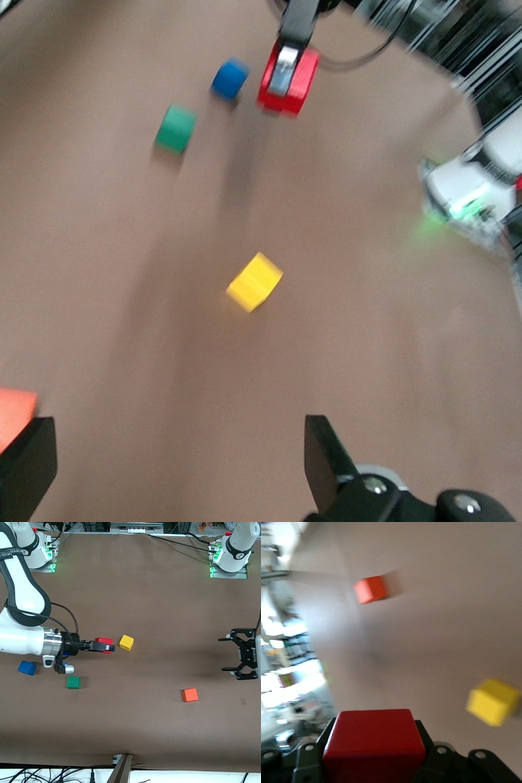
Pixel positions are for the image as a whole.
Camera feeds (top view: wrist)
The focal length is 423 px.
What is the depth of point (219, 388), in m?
0.549
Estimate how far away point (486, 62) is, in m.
1.603
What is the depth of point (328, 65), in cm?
113.4
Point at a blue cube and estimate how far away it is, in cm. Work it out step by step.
Pixel: (230, 77)
Edges: (216, 73), (242, 85)
Apparent span = √((242 - 216)² + (85 - 73)²) = 29 px
Actual span ≈ 5.5 cm
Depth = focal length · actual span / apparent span = 423 · 5.5 / 29 = 80.2 cm
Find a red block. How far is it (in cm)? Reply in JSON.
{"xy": [301, 80], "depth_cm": 50.1}
